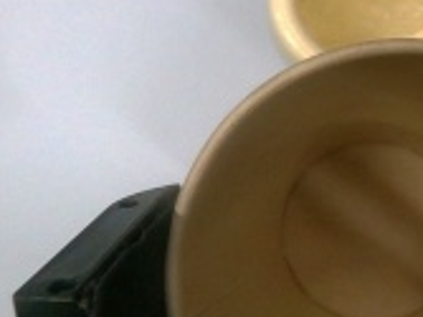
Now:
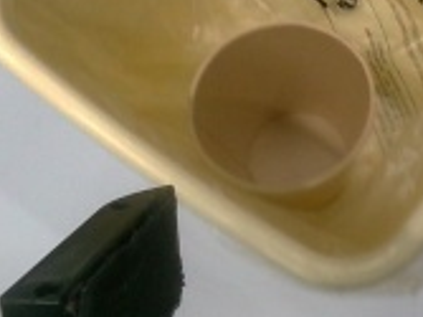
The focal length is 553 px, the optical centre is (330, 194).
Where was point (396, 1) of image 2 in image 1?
out of view
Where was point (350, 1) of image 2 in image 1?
out of view
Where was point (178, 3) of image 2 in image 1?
out of view
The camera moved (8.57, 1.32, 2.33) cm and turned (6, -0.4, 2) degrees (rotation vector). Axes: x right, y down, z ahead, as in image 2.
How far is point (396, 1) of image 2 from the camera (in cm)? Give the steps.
Same point in image 1: out of view, so can't triangulate
Depth ~ 29.3 cm
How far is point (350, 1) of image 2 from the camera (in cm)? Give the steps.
Same point in image 1: out of view, so can't triangulate
Depth ~ 30.7 cm
